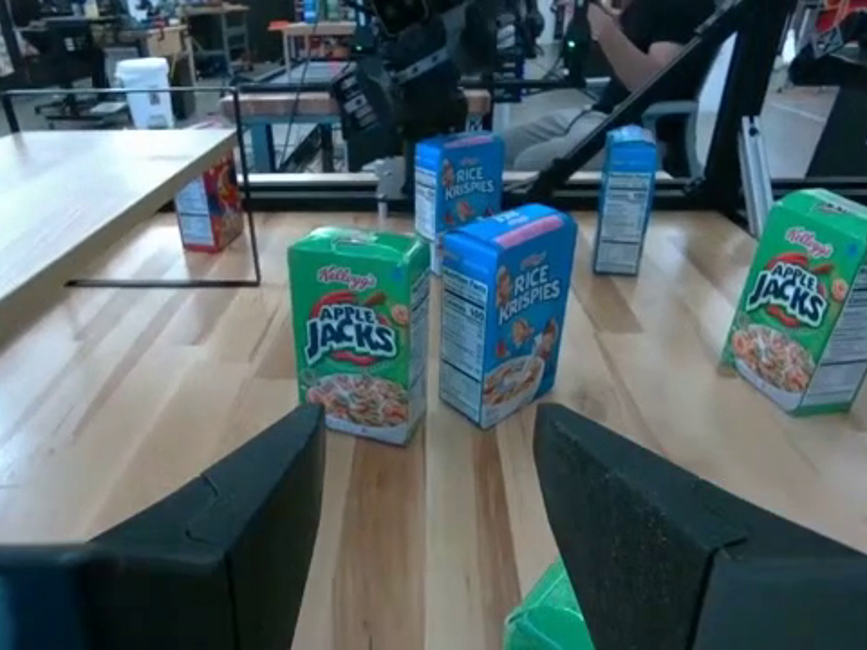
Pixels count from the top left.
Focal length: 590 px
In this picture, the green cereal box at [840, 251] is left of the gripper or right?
right
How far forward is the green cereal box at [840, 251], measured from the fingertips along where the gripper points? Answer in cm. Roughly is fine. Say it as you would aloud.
twenty-three centimetres
